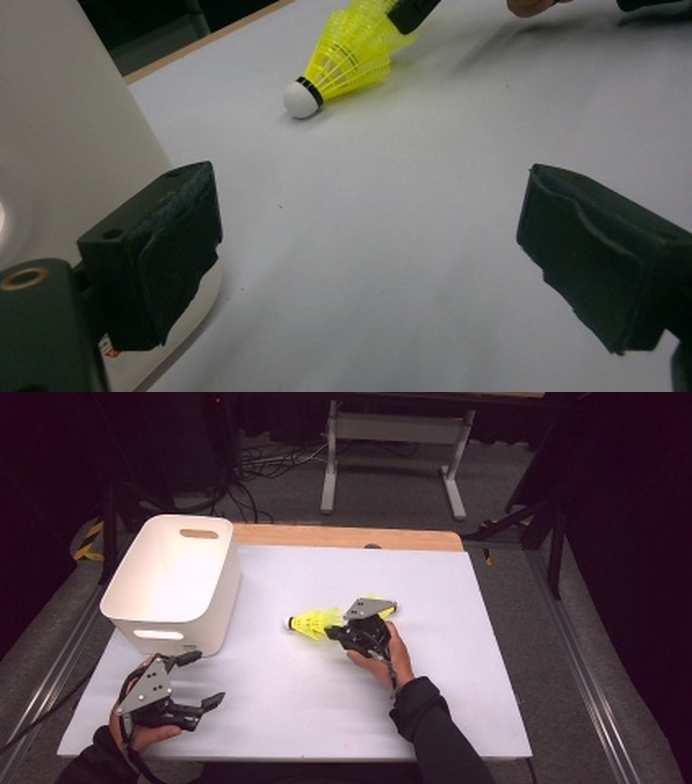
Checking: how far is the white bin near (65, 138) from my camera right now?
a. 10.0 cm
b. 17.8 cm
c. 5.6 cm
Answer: a.
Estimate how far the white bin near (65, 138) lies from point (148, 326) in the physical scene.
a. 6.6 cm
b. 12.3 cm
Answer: a.
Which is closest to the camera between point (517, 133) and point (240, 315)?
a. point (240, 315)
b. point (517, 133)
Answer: a.
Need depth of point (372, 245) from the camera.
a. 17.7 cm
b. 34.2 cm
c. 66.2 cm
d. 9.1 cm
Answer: a.
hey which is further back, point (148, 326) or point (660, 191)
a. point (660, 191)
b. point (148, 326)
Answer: a.
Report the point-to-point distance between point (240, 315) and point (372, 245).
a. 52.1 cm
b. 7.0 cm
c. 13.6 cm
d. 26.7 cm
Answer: b.
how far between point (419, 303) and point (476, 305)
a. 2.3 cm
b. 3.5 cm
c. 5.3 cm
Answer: a.
